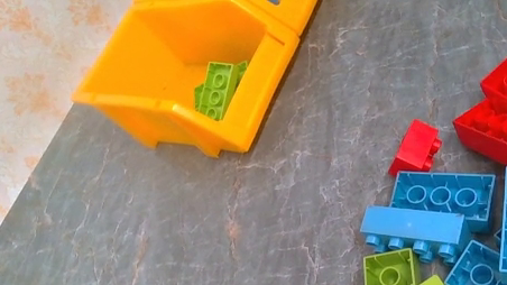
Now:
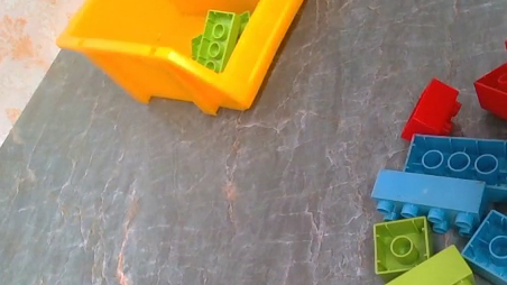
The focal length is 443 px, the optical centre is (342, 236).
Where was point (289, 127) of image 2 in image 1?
[286, 167]
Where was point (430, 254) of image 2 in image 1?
[416, 283]
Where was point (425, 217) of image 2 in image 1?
[410, 248]
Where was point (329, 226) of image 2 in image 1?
[324, 259]
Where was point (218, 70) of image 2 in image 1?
[218, 117]
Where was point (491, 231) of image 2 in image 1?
[473, 260]
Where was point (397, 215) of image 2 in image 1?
[385, 248]
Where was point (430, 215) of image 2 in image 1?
[415, 247]
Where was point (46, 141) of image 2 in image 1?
[62, 187]
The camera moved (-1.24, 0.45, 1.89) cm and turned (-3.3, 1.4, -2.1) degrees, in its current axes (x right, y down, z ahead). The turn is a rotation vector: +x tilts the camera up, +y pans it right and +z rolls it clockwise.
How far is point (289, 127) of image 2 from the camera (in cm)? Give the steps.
In image 1: (286, 167)
Lens distortion: small
Without the rotation = (286, 167) rotated by (3.3, -1.4, 2.1) degrees = (277, 138)
Disparity in x = 277 - 289 = -12 px
Pixels from centre = 277 - 342 = -65 px
Depth = (focal length * move right - pixels from centre * move ahead) / disparity = (443 * (-1.24) - (-65) * 1.89) / (-12) = (-549.32 - (-122.85)) / (-12) = -426.47 / (-12) = 35.5 cm
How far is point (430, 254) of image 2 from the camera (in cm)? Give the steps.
In image 1: (416, 283)
Lens distortion: small
Without the rotation = (416, 283) rotated by (3.3, -1.4, 2.1) degrees = (403, 260)
Disparity in x = 403 - 430 = -27 px
Pixels from centre = 403 - 342 = 61 px
Depth = (focal length * move right - pixels from centre * move ahead) / disparity = (443 * (-1.24) - 61 * 1.89) / (-27) = (-549.32 - 115.29) / (-27) = -664.61 / (-27) = 24.6 cm
